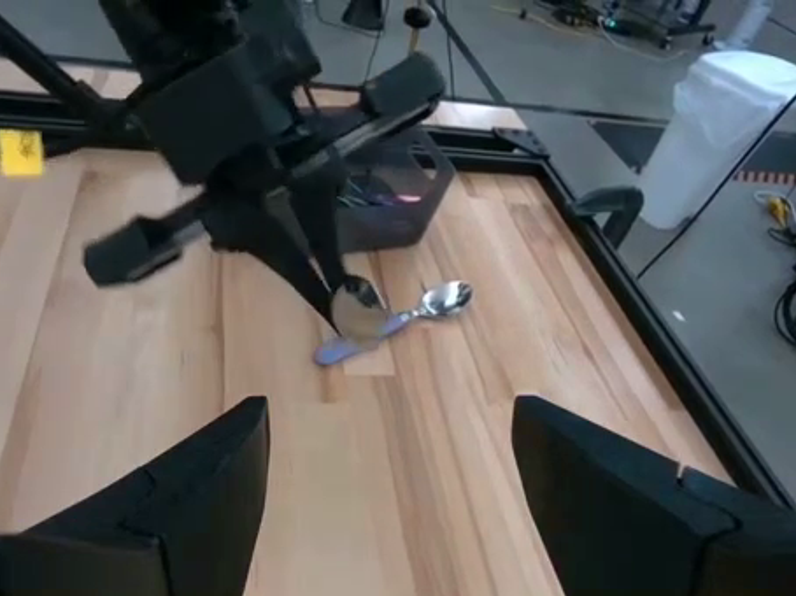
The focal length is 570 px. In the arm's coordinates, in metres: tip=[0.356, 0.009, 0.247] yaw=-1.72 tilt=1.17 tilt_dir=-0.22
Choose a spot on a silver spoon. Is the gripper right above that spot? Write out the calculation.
Silver spoon: pixel (446, 298)
Going straight down, the gripper lands: below the image
Offset right in the image ≈ 0.122 m
Offset up in the image ≈ 0.327 m
Image right, in the arm's axes = (cos(yaw), sin(yaw)) = (cos(-1.72), sin(-1.72)) = (-0.149, -0.989)
Image up, in the arm's axes = (-sin(yaw), cos(yaw)) = (0.989, -0.149)
Move = offset right · image right + offset up · image up = 0.122 · (-0.149, -0.989) + 0.327 · (0.989, -0.149) = (0.305, -0.169) m
Target = tip + move = (0.356, 0.009) + (0.305, -0.169) = (0.661, -0.160) m
Length of the move = √(0.305² + (-0.169)²) = 0.349 m
Lined up (within 0.02 m)? 0.349 ≥ 0.02, so no
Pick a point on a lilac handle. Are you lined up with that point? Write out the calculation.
Lilac handle: pixel (337, 356)
Going straight down, the gripper lands: below the image
Offset right in the image ≈ 0.023 m
Offset up in the image ≈ 0.246 m
Image right, in the arm's axes = (cos(yaw), sin(yaw)) = (cos(-1.72), sin(-1.72)) = (-0.149, -0.989)
Image up, in the arm's axes = (-sin(yaw), cos(yaw)) = (0.989, -0.149)
Move = offset right · image right + offset up · image up = 0.023 · (-0.149, -0.989) + 0.246 · (0.989, -0.149) = (0.240, -0.059) m
Target = tip + move = (0.356, 0.009) + (0.240, -0.059) = (0.596, -0.050) m
Length of the move = √(0.240² + (-0.059)²) = 0.247 m
Lined up (within 0.02 m)? 0.247 ≥ 0.02, so no
